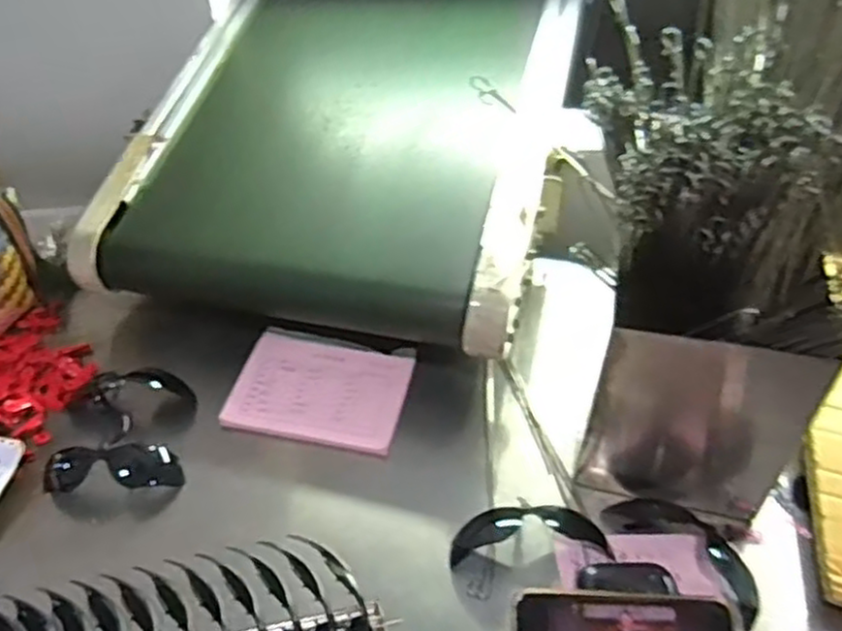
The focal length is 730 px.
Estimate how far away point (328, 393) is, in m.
0.78
